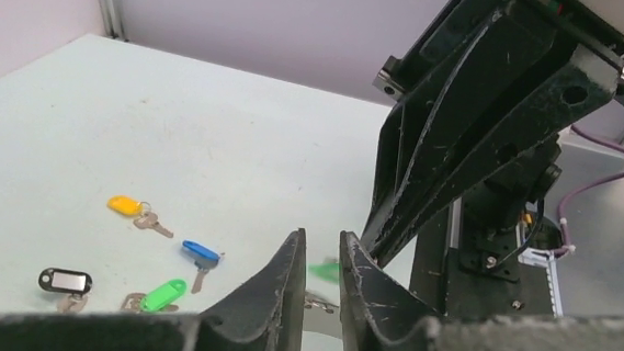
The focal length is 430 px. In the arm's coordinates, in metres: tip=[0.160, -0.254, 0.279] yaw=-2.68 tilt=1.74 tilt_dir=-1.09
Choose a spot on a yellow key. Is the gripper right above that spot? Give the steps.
Yellow key: at (123, 205)
Where the gripper would land: below the image
Offset right in the image ≈ -0.213 m
Offset up in the image ≈ 0.271 m
Image right, in the arm's axes = (cos(yaw), sin(yaw)) = (cos(-2.68), sin(-2.68)) = (-0.895, -0.445)
Image up, in the arm's axes = (-sin(yaw), cos(yaw)) = (0.445, -0.895)
Move = offset right × image right + offset up × image up = -0.213 × (-0.895, -0.445) + 0.271 × (0.445, -0.895) = (0.311, -0.148) m
Target = tip + move = (0.160, -0.254) + (0.311, -0.148) = (0.471, -0.402) m
Length of the move = √(0.311² + (-0.148)²) = 0.344 m
Lined up (within 0.02 m)? 0.344 ≥ 0.02, so no
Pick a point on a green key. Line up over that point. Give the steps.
Green key: at (165, 294)
Where the gripper would land: below the image
Offset right in the image ≈ -0.132 m
Offset up in the image ≈ 0.153 m
Image right, in the arm's axes = (cos(yaw), sin(yaw)) = (cos(-2.68), sin(-2.68)) = (-0.895, -0.445)
Image up, in the arm's axes = (-sin(yaw), cos(yaw)) = (0.445, -0.895)
Move = offset right × image right + offset up × image up = -0.132 × (-0.895, -0.445) + 0.153 × (0.445, -0.895) = (0.186, -0.078) m
Target = tip + move = (0.160, -0.254) + (0.186, -0.078) = (0.346, -0.332) m
Length of the move = √(0.186² + (-0.078)²) = 0.202 m
Already lined up (within 0.02 m)? 0.202 ≥ 0.02, so no
